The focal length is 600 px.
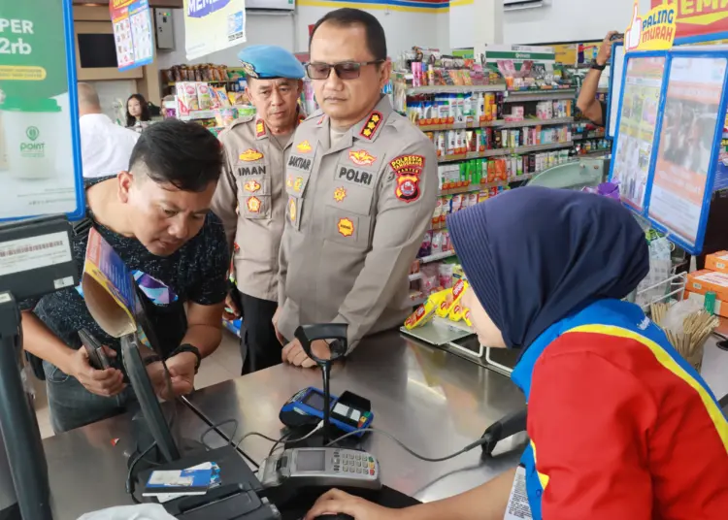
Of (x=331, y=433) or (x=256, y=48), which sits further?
(x=256, y=48)

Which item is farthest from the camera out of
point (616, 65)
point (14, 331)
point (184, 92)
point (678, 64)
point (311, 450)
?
point (184, 92)

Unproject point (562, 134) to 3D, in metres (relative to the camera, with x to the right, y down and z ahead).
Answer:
(1.85, -1.17, 5.57)

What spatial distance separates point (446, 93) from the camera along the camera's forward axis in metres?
4.52

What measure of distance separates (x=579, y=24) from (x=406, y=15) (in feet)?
11.9

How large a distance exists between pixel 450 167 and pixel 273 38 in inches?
274

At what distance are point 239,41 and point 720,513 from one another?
8.13 ft

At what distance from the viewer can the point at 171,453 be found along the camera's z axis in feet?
3.66

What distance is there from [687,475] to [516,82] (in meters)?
4.70

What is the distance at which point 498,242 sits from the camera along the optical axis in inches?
34.3

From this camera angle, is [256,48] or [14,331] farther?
[256,48]

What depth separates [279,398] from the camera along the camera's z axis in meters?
1.56

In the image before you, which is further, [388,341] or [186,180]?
[388,341]

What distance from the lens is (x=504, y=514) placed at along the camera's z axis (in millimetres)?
1102

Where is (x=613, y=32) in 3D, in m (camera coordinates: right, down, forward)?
(1.64, -1.50, 3.93)

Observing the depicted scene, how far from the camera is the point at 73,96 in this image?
898 mm

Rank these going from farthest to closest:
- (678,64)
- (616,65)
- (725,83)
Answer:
(616,65) → (678,64) → (725,83)

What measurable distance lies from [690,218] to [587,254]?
38.4 inches

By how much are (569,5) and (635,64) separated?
911 cm

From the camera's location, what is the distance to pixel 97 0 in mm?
7949

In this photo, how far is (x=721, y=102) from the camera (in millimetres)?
1472

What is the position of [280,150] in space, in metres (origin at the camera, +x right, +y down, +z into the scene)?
(-0.37, -0.48, 2.65)

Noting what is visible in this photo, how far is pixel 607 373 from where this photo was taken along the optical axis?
750mm
